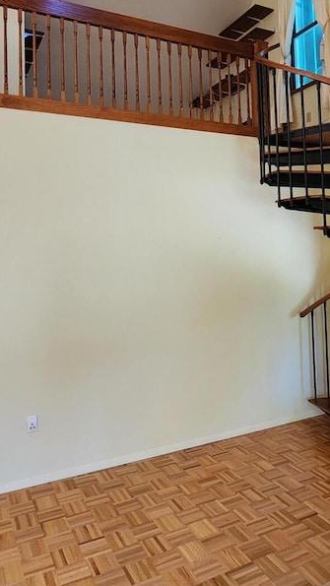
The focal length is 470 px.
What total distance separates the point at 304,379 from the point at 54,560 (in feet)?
8.29

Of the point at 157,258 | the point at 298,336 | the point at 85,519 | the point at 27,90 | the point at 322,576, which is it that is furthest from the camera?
the point at 27,90

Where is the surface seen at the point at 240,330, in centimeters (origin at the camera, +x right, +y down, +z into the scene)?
(62, 28, 385)

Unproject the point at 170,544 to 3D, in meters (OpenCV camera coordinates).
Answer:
(0.04, 1.24, 2.52)

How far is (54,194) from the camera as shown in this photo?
3.13m

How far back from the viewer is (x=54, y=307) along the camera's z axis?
318 centimetres

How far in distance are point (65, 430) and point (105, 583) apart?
3.80 feet

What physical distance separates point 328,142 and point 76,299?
2092 mm

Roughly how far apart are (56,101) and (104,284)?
129 cm

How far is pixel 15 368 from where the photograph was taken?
10.2 feet

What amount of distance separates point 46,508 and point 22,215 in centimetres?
177

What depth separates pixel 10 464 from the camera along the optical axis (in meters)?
3.14

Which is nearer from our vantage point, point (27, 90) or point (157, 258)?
point (157, 258)

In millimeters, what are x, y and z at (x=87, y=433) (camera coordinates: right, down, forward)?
(-523, 934, 3359)

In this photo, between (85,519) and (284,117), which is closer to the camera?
(85,519)

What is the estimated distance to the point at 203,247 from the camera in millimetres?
3649

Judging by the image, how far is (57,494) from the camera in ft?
10.1

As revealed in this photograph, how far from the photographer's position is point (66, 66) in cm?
531

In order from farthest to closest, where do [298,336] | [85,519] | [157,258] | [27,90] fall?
[27,90], [298,336], [157,258], [85,519]

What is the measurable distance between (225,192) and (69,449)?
2.20 m

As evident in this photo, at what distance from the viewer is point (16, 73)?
13.3 ft

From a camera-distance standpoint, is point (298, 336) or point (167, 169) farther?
point (298, 336)

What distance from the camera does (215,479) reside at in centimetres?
318
